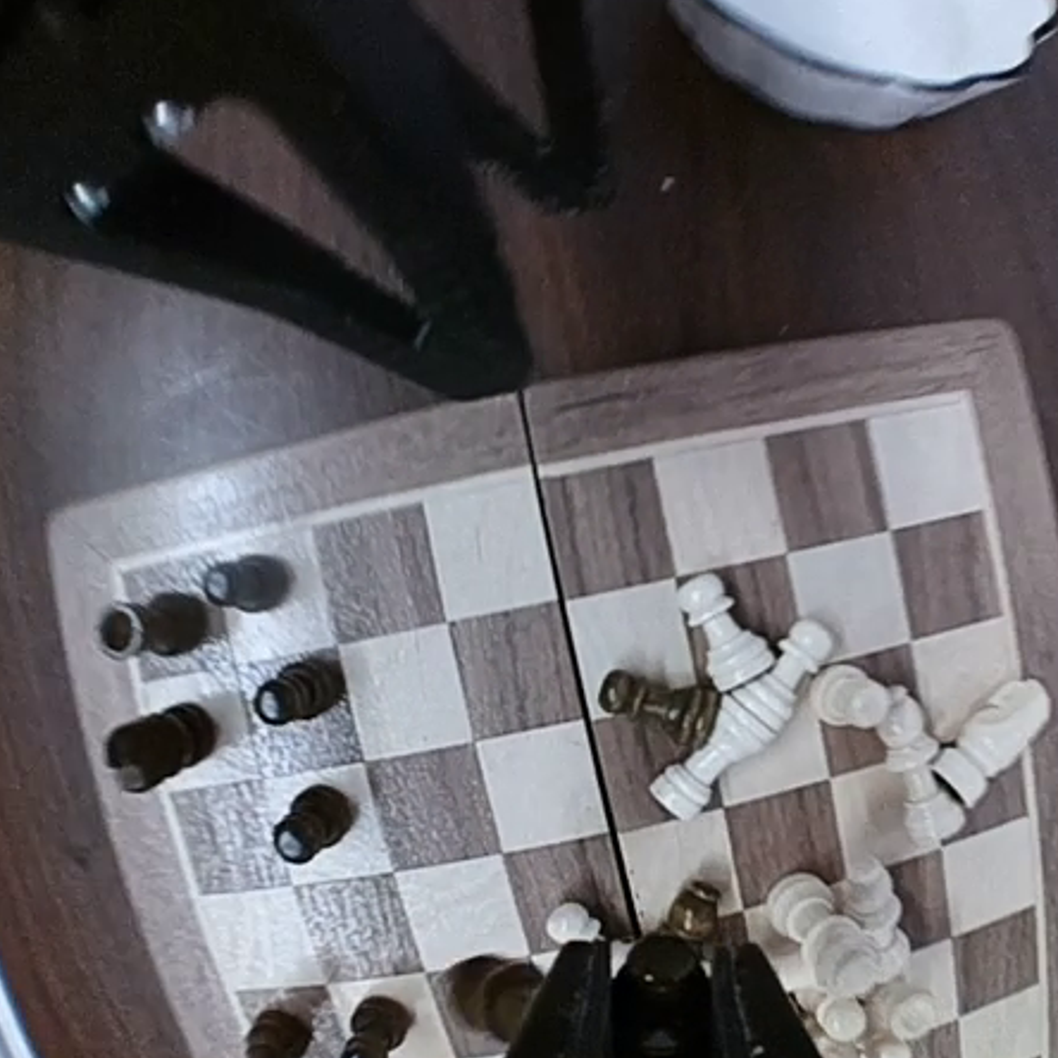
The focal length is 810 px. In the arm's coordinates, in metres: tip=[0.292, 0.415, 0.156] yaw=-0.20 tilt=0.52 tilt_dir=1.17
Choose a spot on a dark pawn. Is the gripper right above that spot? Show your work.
Dark pawn: pixel (151, 747)
Spot straight below the gripper: (661, 981)
Error right in the image ≈ -0.109 m
Error up in the image ≈ 0.017 m
Image right, in the arm's axes = (cos(yaw), sin(yaw)) = (cos(-0.20), sin(-0.20)) = (0.980, -0.199)
Image up, in the arm's axes = (-sin(yaw), cos(yaw)) = (0.199, 0.980)
Move = error right * image right + error up * image up = -0.109 * (0.980, -0.199) + 0.017 * (0.199, 0.980) = (-0.103, 0.038) m
New position = tip + move = (0.292, 0.415) + (-0.103, 0.038) = (0.189, 0.453) m
Distance to move = sqrt((-0.103)^2 + 0.038^2) = 0.110 m
Lined up (within 0.02 m)? 0.110 >= 0.02, so no
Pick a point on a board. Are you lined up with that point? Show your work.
Board: pixel (489, 554)
Spot straight below the gripper: (661, 981)
Error right in the image ≈ -0.029 m
Error up in the image ≈ 0.063 m
Image right, in the arm's axes = (cos(yaw), sin(yaw)) = (cos(-0.20), sin(-0.20)) = (0.980, -0.199)
Image up, in the arm's axes = (-sin(yaw), cos(yaw)) = (0.199, 0.980)
Move = error right * image right + error up * image up = -0.029 * (0.980, -0.199) + 0.063 * (0.199, 0.980) = (-0.016, 0.068) m
New position = tip + move = (0.292, 0.415) + (-0.016, 0.068) = (0.276, 0.483) m
Distance to move = sqrt((-0.016)^2 + 0.068^2) = 0.070 m
Lined up (within 0.02 m)? 0.070 >= 0.02, so no
